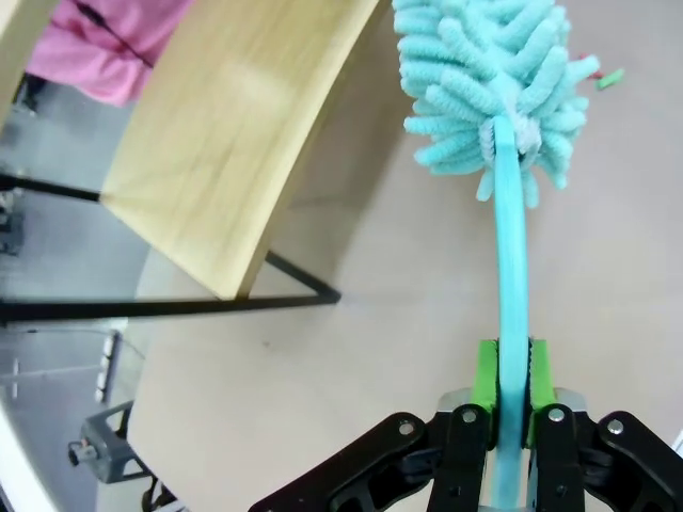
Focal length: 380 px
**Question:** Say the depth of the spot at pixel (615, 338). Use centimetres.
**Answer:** 32.4

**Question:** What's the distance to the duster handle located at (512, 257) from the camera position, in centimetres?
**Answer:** 12.6

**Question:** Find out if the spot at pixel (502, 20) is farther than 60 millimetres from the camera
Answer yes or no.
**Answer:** Yes

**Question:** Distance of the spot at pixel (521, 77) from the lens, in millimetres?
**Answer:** 136

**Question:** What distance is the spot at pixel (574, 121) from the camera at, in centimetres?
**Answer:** 14.6

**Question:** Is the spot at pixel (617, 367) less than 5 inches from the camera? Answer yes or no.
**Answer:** No

